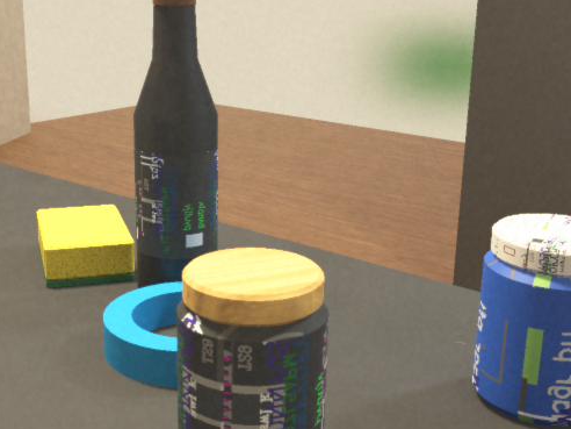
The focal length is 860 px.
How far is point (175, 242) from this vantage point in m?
0.60

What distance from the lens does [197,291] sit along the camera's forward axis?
14.82 inches

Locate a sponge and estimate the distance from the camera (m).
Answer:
[85,247], 0.648 m

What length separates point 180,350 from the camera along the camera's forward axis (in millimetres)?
394

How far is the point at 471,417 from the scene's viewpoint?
0.49m

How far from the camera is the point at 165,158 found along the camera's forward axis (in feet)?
1.91

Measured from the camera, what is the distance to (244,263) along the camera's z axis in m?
0.41

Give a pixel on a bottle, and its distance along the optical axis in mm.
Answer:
[174, 144], 580 mm

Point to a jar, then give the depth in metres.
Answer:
(550,317), 0.459 metres

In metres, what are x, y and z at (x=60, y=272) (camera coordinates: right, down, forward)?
(-0.172, 0.045, 0.647)

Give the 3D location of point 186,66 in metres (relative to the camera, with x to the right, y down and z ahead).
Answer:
(-0.068, -0.100, 0.580)

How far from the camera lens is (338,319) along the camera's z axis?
611mm

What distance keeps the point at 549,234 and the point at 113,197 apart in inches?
21.01

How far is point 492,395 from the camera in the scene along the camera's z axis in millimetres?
490

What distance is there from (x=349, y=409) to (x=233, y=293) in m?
0.15
